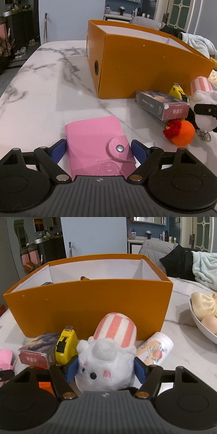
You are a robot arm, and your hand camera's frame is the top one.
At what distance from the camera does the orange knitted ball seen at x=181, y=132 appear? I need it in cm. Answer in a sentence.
From where the picture was taken, the orange knitted ball seen at x=181, y=132 is about 15.6 centimeters away.
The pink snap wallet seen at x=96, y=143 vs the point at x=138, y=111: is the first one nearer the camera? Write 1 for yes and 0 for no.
1
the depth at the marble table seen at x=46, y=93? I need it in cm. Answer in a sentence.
From the viewpoint of this photo, the marble table seen at x=46, y=93 is 22.0 centimeters away.
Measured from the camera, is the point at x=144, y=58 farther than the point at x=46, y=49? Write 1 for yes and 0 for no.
0
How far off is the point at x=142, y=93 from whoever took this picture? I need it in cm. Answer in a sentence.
In this image, the depth of the point at x=142, y=93 is roughly 20.3 centimeters.
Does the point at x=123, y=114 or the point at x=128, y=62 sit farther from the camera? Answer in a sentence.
Given the point at x=123, y=114 and the point at x=128, y=62, the farther one from the lens is the point at x=123, y=114.
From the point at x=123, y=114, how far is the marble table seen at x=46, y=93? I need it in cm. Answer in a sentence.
The distance from the point at x=123, y=114 to the marble table seen at x=46, y=93 is 15.1 centimeters.
